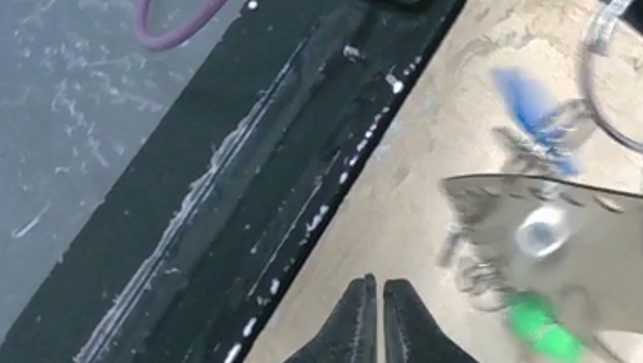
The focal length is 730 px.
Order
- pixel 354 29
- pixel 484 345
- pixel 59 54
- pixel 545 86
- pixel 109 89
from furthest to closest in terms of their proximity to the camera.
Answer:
pixel 59 54 → pixel 109 89 → pixel 354 29 → pixel 545 86 → pixel 484 345

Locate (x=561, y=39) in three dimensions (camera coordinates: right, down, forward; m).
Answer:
(0.112, -0.066, 0.328)

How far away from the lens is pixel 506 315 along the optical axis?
0.935 ft

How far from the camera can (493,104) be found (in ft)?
1.07

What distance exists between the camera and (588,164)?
0.977ft

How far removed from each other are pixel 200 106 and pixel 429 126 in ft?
0.40

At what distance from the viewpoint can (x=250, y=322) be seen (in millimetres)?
327

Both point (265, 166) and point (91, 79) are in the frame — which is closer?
point (265, 166)

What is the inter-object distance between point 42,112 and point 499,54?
25.7 cm

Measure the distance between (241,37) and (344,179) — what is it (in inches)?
4.21

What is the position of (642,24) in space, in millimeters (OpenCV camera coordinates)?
(40, -19, 85)

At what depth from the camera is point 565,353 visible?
0.27 metres

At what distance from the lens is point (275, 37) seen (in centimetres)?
38.4

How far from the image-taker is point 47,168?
0.40 metres

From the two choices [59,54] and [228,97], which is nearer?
[228,97]

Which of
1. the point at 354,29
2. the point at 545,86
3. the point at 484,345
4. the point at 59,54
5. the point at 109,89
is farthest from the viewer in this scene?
the point at 59,54

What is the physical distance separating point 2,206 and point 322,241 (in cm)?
18.5

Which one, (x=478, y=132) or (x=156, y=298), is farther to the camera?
(x=156, y=298)

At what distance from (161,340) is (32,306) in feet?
0.25

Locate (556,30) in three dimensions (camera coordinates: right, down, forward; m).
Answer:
(0.111, -0.071, 0.331)

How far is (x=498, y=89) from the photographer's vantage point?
33.0 centimetres

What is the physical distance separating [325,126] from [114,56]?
14.4 centimetres

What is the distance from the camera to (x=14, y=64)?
45.1 cm
